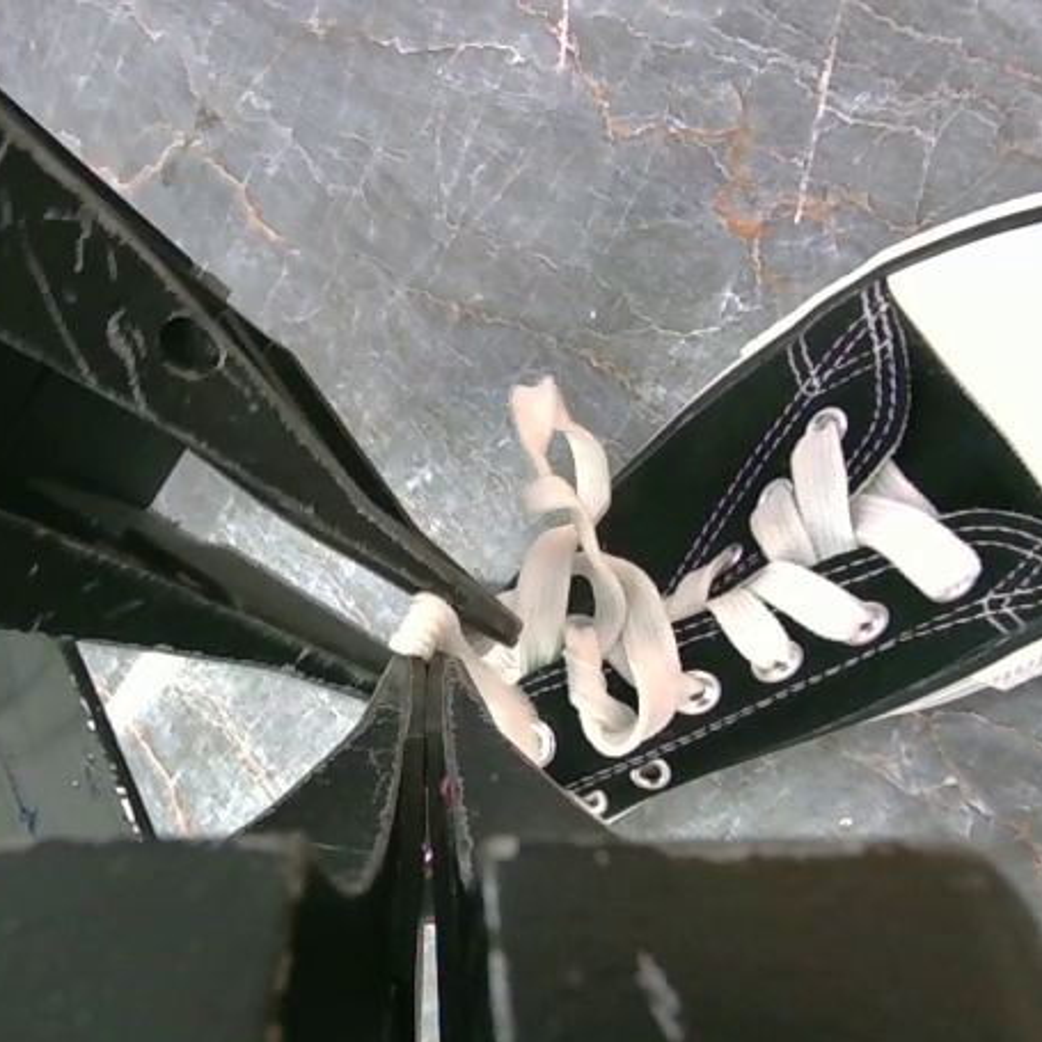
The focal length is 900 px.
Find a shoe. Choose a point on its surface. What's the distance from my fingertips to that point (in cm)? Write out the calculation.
Where the fingertips would meet: at (430, 677), depth ≈ 14.9 cm
Shoe: at (912, 509), depth ≈ 15.8 cm
Ahead = object depth − fingertip depth = 15.8 − 14.9 = 0.9 cm
Right of the fingertips ≈ 8.5 cm
Down from the fingertips ≈ -2.8 cm
Straight-line distance = √(ahead² + right² + down²) = √(0.9² + 8.5² + (-2.8)²) = 9.0 cm
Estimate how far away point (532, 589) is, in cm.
17.8
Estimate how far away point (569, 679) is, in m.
0.174
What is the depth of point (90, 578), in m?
0.131
